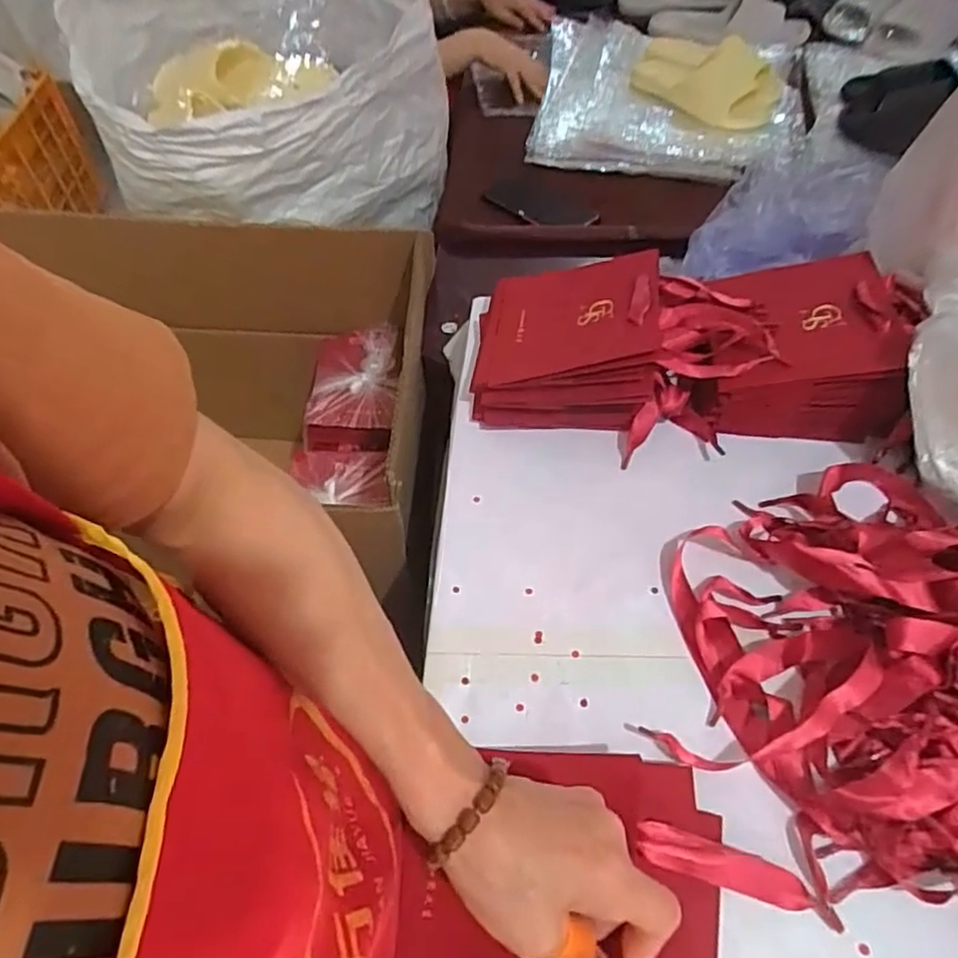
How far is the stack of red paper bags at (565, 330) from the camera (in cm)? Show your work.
Endpoints: (479, 341), (659, 341)
Real size ≈ 15.5 cm
Apparent size = 659 − 479 = 180 px
Focal length ≈ 660 px
Depth = focal length × real size ÷ apparent size = 660 × 15.5 ÷ 180 = 56.8 cm
